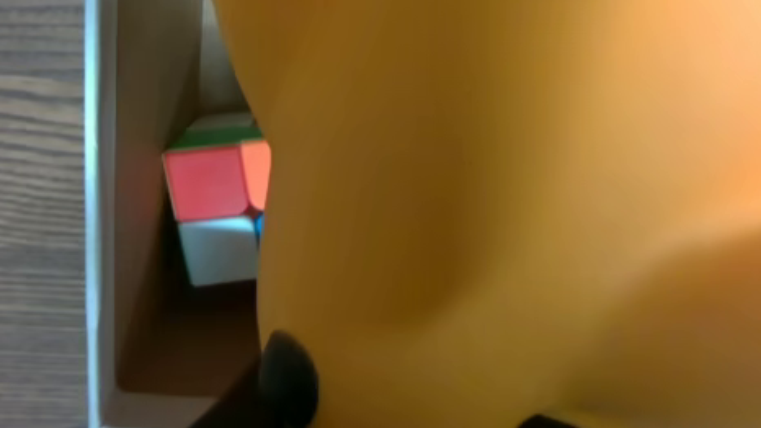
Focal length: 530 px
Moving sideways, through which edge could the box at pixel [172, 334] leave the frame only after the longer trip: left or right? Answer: Right.
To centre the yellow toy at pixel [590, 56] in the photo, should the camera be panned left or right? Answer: Right.
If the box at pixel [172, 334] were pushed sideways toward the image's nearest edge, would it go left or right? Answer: Left.
